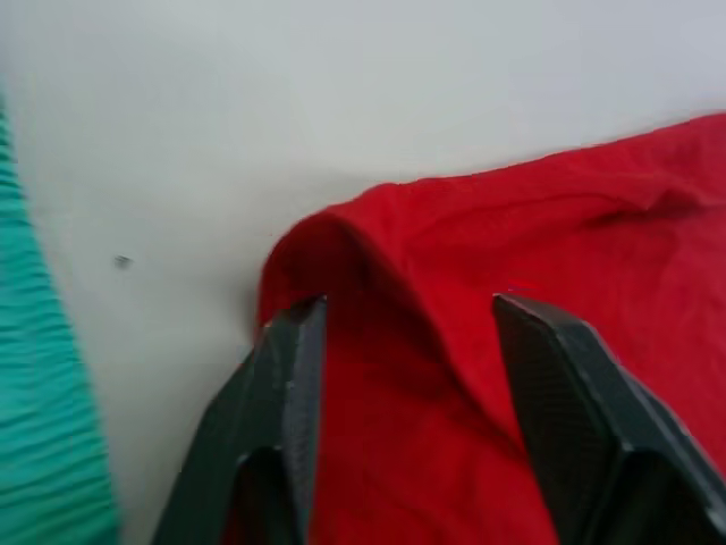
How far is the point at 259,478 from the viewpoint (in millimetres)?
58

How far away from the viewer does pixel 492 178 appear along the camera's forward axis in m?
0.145

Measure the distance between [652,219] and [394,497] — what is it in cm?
16.0

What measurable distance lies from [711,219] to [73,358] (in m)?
0.243

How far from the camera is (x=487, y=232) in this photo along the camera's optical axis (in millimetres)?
139

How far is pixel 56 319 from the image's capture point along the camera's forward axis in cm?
9.3

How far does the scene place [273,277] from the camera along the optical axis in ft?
0.352

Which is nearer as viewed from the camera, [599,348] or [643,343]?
[599,348]

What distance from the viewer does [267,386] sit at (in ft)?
0.213

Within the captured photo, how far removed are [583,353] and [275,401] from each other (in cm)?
4.7

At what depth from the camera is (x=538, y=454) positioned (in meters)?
0.075

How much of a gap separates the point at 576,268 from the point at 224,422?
14.6 cm

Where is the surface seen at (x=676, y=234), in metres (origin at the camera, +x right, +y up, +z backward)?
(0.133, 0.016, -0.186)

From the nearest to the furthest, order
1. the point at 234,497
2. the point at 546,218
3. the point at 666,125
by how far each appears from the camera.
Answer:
the point at 234,497 → the point at 546,218 → the point at 666,125

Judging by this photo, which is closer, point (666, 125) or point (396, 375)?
point (396, 375)

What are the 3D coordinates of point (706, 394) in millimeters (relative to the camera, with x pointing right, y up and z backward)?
(126, -45, -161)

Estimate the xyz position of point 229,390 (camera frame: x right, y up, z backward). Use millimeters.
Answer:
(-20, -18, -66)

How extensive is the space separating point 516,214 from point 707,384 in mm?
99

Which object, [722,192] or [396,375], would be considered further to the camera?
[722,192]

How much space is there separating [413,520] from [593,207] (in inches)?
5.11

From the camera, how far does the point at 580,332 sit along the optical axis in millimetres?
72

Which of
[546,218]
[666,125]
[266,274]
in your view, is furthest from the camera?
[666,125]

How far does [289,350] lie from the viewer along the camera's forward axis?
2.76 inches
